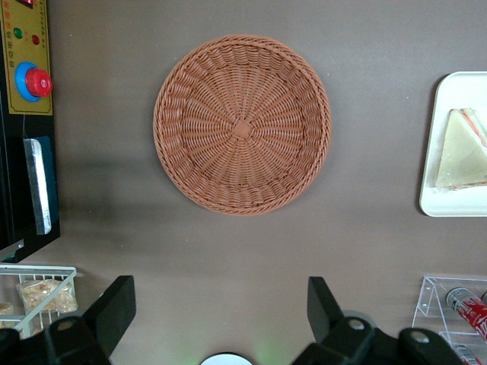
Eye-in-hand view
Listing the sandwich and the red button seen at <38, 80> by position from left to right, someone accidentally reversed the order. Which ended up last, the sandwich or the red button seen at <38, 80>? the red button
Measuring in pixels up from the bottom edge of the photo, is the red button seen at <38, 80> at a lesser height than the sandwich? no
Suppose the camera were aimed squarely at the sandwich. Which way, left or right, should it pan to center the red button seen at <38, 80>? left
